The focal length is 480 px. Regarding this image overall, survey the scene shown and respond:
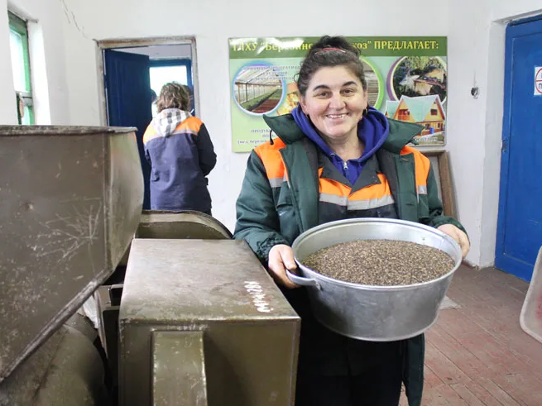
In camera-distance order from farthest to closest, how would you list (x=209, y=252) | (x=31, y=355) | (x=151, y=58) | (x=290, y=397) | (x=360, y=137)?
(x=151, y=58)
(x=360, y=137)
(x=209, y=252)
(x=290, y=397)
(x=31, y=355)

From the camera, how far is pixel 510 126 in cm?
380

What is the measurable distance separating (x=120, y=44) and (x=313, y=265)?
3.67 metres

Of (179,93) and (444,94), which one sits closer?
(179,93)

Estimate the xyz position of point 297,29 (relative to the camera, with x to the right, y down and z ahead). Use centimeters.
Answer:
(23, -151, 420)

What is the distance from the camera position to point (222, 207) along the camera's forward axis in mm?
4392

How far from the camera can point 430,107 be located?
14.5 ft

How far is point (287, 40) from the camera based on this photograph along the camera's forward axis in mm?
4192

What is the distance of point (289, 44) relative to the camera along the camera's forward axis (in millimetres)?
4200

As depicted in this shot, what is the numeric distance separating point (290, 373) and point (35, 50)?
3.42 metres

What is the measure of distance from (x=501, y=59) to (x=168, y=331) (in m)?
3.91

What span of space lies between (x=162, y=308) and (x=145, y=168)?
4373 millimetres

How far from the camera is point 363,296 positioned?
932 millimetres

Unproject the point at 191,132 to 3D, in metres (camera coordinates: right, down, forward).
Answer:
(-0.56, -0.49, 3.39)

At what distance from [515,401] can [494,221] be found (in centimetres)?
207

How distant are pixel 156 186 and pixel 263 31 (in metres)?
1.69

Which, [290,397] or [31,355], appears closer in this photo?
[31,355]

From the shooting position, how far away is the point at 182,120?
11.1ft

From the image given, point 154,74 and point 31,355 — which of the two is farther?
point 154,74

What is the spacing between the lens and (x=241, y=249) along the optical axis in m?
1.12

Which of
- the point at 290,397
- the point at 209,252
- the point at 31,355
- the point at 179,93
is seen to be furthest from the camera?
the point at 179,93

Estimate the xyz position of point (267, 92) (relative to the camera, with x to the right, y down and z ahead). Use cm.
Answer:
(-3, -98, 425)

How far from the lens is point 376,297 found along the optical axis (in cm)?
93
